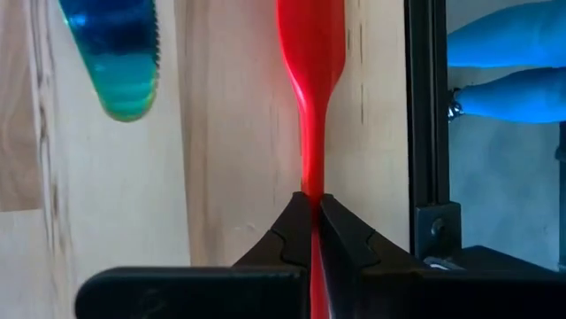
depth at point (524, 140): 1189mm
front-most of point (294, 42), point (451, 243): point (294, 42)
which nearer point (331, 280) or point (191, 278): point (191, 278)
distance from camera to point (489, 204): 1190mm
